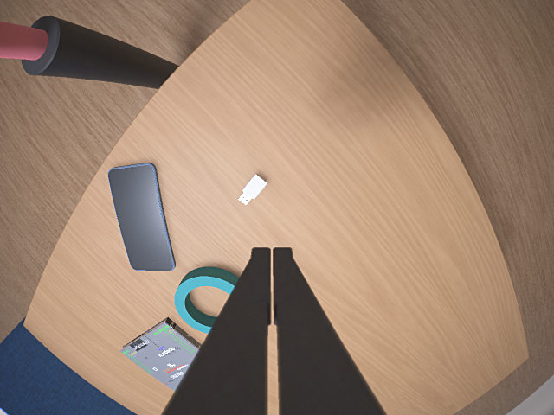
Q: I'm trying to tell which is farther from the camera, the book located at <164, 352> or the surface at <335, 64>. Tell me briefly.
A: The book located at <164, 352> is further.
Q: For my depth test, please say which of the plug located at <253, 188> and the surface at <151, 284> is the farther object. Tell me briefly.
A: The surface at <151, 284> is deeper.
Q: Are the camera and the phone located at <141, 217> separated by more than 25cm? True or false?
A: True
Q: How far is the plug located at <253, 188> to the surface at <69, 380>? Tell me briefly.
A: Around 66.8cm.
